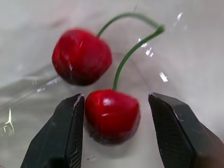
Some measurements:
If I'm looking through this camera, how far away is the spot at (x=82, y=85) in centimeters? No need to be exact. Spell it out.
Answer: Ten centimetres.
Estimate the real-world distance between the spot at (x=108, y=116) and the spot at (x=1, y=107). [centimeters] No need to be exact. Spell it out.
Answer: Seven centimetres.
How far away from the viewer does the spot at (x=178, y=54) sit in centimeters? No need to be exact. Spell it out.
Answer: Twelve centimetres.
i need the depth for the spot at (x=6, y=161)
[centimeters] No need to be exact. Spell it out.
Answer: Ten centimetres.
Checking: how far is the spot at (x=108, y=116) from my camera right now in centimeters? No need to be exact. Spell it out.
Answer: Nine centimetres.
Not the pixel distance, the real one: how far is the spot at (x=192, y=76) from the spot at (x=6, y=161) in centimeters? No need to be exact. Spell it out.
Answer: Twelve centimetres.
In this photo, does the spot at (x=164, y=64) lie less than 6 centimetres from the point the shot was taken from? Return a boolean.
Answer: False
